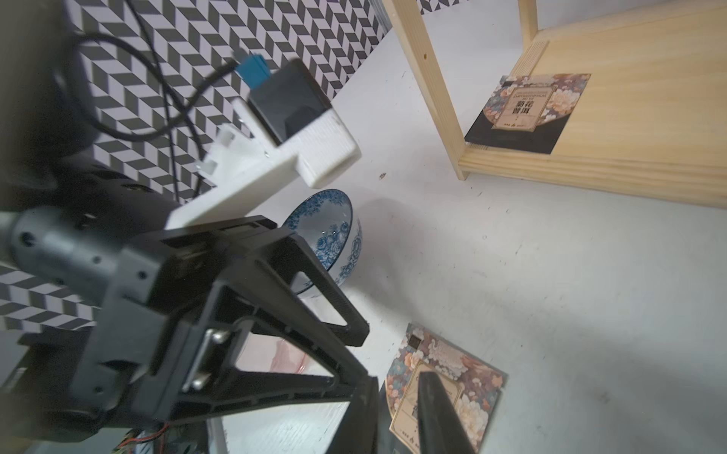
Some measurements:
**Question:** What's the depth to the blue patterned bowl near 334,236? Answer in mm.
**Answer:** The depth is 282 millimeters.

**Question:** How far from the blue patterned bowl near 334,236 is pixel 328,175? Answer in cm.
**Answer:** Just about 17.1 centimeters.

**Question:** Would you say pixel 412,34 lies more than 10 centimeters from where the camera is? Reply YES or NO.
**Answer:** YES

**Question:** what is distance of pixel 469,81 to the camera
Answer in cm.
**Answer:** Roughly 33.3 centimeters.

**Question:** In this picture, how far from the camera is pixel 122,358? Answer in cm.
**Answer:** That's 8.7 centimeters.

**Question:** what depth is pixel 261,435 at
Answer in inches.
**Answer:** Depth: 9.2 inches.

